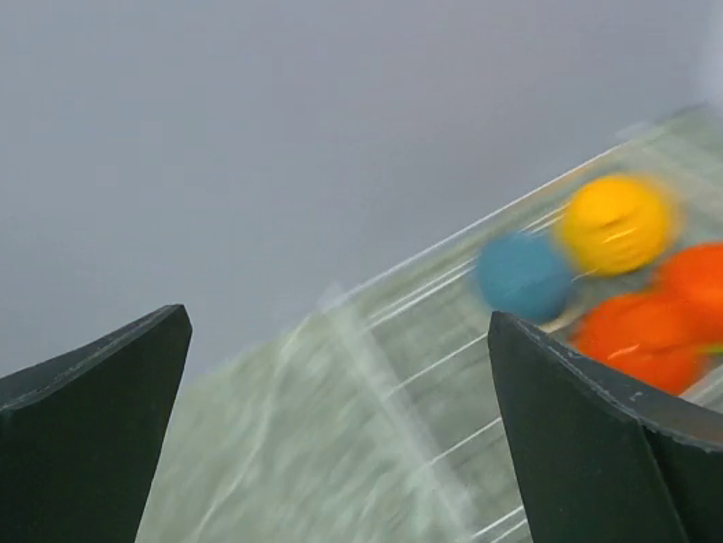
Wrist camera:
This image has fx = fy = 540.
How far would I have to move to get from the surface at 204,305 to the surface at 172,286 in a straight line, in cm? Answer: 5.0
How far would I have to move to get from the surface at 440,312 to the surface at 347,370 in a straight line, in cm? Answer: 13.3
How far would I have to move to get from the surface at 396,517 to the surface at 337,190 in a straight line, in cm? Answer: 34.1
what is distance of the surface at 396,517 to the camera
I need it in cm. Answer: 52.2
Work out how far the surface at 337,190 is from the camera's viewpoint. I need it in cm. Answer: 59.9
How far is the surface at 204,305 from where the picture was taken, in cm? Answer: 61.6
